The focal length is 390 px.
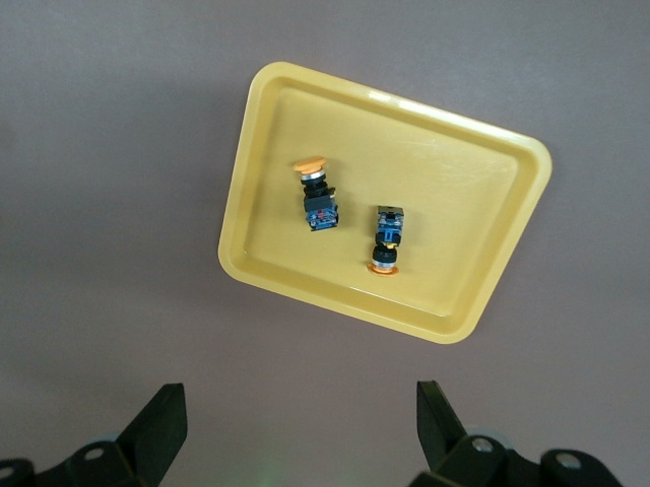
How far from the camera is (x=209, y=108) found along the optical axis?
0.46 metres

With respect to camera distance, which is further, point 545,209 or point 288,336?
point 288,336

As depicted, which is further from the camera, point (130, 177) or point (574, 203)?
point (130, 177)

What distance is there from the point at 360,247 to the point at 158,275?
28.3 centimetres

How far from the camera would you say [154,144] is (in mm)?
483

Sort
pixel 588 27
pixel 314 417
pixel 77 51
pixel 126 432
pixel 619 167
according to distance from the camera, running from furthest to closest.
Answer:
pixel 314 417, pixel 77 51, pixel 619 167, pixel 588 27, pixel 126 432

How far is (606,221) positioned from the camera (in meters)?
0.44

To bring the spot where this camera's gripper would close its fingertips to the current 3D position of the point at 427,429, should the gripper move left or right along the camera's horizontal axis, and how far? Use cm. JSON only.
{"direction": "right", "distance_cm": 4.4}

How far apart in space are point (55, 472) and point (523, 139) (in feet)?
1.44

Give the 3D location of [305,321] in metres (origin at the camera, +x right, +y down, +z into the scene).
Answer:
(-0.030, 0.104, 0.540)

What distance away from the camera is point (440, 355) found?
0.53 metres

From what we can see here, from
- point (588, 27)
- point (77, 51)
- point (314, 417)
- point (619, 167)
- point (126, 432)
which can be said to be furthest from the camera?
point (314, 417)

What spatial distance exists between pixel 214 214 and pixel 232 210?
47mm

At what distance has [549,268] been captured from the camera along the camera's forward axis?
1.541 ft

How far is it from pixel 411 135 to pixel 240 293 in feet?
0.99

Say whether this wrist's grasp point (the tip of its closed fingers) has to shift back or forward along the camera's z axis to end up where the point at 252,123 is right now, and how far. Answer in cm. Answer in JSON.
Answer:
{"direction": "forward", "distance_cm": 26.7}

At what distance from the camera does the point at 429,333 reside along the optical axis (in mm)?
491

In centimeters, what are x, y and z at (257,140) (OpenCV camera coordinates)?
(-7.9, -11.9, 44.7)

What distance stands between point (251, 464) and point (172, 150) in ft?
1.67

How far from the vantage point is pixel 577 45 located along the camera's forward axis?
390 millimetres

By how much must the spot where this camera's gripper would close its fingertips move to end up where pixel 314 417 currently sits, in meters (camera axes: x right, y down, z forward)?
(-0.009, 0.202, 0.430)

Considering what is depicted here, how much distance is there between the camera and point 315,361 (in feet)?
1.83

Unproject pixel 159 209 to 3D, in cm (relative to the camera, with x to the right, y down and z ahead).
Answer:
(-21.8, -4.7, 51.1)

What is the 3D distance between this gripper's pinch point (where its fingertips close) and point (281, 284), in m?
0.34

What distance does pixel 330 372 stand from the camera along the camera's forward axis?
22.15 inches

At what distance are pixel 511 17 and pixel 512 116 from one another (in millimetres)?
95

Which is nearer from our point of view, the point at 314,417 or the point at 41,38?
the point at 41,38
